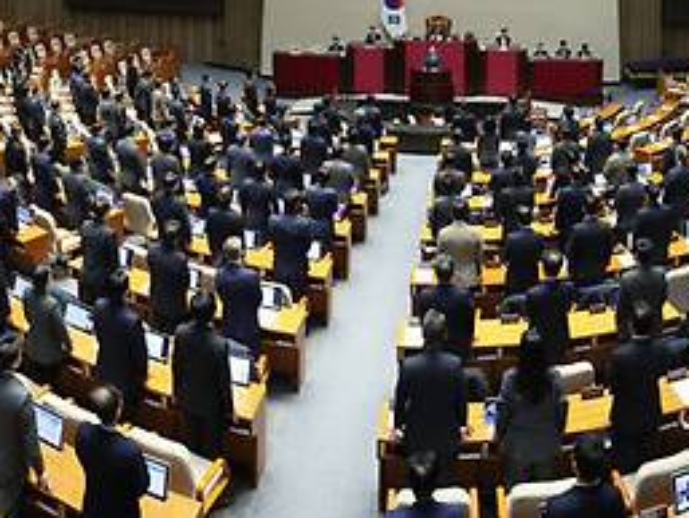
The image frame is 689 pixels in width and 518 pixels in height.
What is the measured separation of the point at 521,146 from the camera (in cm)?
1717

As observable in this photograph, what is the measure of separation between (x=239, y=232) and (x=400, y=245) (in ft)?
13.4

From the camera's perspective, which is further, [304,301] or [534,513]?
[304,301]

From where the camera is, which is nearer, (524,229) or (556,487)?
(556,487)

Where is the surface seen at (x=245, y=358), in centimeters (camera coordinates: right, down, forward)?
(-67, 67, 985)

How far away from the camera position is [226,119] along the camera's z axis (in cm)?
2001

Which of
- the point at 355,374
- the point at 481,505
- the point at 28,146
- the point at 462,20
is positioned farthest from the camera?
the point at 462,20

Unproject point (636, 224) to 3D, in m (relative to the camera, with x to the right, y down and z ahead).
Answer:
(2.73, -0.33, 13.26)

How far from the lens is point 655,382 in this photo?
27.5 feet

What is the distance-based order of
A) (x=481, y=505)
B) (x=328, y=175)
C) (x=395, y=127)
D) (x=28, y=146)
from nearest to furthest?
(x=481, y=505)
(x=328, y=175)
(x=28, y=146)
(x=395, y=127)

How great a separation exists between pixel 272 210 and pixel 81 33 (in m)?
21.5

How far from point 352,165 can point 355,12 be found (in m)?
15.0

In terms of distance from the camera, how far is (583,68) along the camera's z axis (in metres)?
28.8

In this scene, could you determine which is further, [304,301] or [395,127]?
[395,127]

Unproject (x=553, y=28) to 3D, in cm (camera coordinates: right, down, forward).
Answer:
(460, -507, 3141)

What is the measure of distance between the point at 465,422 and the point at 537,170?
1012 cm

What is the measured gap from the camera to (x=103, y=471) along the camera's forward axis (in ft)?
23.5

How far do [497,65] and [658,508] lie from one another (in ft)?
72.5

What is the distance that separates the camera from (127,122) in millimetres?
19824

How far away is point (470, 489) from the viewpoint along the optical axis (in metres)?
8.38

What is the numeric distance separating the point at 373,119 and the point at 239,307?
10720 millimetres

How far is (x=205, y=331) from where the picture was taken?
29.4 feet

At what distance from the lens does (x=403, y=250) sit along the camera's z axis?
16633 mm
